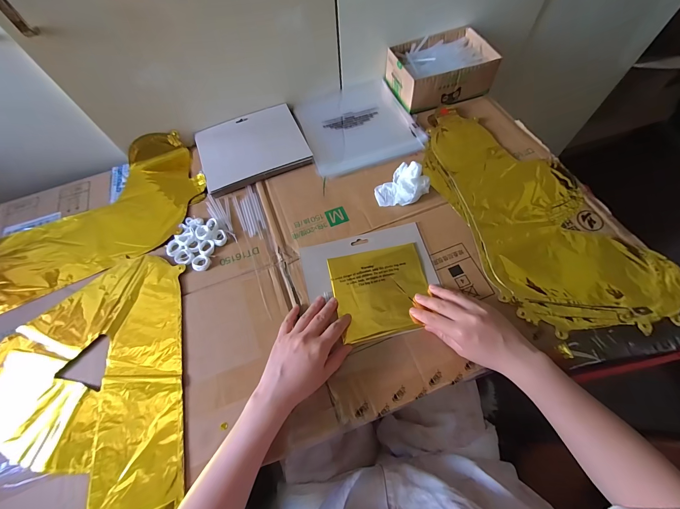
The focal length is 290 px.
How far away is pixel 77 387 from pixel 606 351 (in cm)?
97.7

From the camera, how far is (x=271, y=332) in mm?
416

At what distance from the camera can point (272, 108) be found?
0.60 m

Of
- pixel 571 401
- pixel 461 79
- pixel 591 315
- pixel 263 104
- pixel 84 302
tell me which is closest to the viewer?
pixel 571 401

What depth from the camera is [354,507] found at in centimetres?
36.2

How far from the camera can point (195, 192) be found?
53.9 centimetres

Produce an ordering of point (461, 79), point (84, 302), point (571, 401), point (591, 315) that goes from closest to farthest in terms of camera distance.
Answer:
point (571, 401) → point (591, 315) → point (84, 302) → point (461, 79)

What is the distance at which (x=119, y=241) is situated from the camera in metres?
0.51

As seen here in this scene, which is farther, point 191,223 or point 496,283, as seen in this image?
point 191,223

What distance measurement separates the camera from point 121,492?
1.127 feet

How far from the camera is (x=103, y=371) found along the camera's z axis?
15.75 inches

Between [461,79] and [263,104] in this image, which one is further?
[263,104]

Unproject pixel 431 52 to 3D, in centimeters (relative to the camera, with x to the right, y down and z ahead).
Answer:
(18.5, -41.2, 59.4)

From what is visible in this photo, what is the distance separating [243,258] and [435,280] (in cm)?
30.1

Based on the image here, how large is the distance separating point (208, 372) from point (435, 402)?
360mm

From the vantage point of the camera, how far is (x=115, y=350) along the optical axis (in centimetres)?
41.0

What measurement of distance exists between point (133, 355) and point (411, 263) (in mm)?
416

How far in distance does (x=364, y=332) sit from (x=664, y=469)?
1.080 ft

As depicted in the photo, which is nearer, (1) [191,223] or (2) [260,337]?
(2) [260,337]

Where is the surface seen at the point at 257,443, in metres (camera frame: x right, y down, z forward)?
(-0.089, 0.203, 0.313)

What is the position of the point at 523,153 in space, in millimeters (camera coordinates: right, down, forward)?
(339, -186, 539)

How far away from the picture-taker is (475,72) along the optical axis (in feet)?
1.85

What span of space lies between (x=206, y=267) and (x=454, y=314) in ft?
1.23
